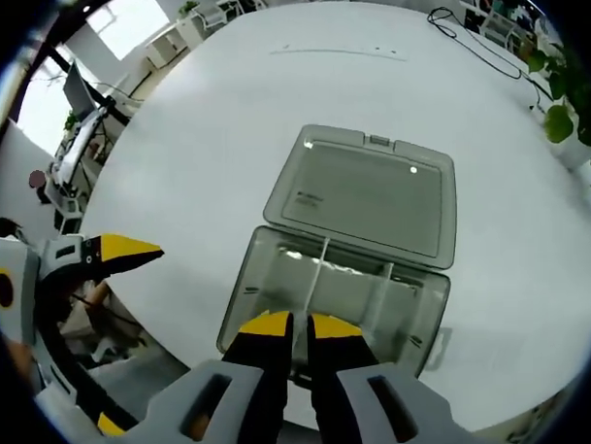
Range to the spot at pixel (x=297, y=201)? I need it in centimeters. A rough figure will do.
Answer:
Close to 18cm.
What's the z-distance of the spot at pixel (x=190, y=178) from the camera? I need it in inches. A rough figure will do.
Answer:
Its depth is about 10in.
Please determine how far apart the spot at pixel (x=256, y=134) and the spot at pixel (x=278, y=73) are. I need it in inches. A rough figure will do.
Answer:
Estimated: 6in.
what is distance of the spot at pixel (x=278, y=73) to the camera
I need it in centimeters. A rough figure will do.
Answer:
Approximately 30cm.
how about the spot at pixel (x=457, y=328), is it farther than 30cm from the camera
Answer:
no
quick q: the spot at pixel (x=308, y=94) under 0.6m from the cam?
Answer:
yes
